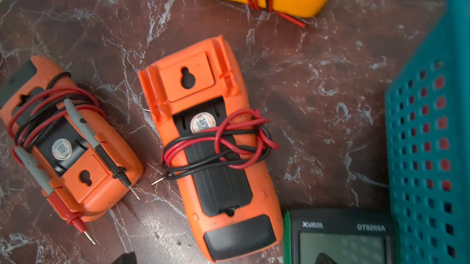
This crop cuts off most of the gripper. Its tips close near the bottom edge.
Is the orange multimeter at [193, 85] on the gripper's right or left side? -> Left, judging by the image.
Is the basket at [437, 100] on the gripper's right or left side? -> Right, judging by the image.
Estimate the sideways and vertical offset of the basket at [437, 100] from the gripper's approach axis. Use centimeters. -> The sideways and vertical offset from the gripper's axis to the basket at [437, 100] is 11.9 cm right and 6.9 cm up.
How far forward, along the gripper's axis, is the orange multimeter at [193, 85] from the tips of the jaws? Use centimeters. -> About 9.2 cm.
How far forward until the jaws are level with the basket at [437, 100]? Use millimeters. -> Roughly 44 mm.
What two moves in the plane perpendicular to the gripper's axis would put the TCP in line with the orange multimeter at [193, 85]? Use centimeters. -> The gripper should go 2.5 cm left and 7.0 cm up.
